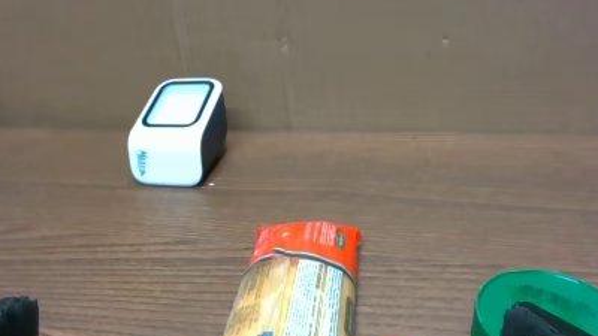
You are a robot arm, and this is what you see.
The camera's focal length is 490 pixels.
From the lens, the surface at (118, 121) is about 28.4 in away.
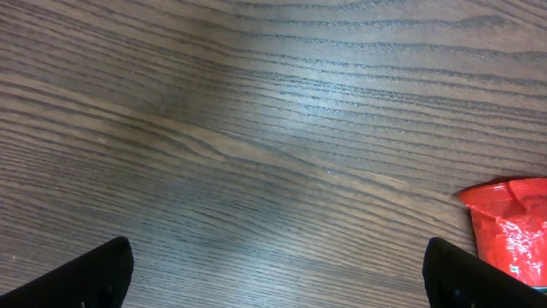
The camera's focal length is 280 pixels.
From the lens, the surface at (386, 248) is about 8.1 in away.
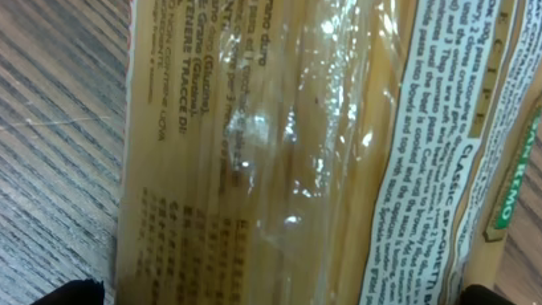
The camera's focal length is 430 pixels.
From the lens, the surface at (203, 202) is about 2.8 in away.
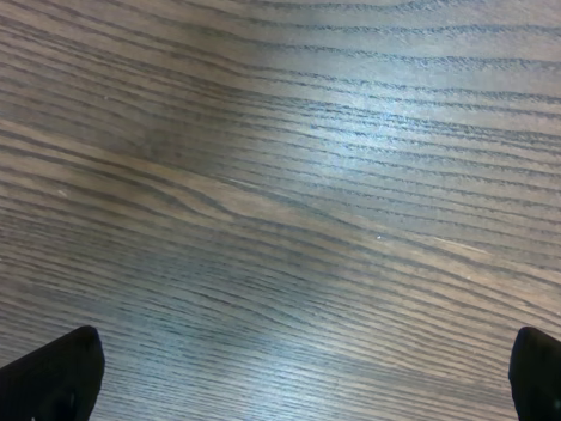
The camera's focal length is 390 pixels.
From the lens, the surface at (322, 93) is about 6.7 in away.
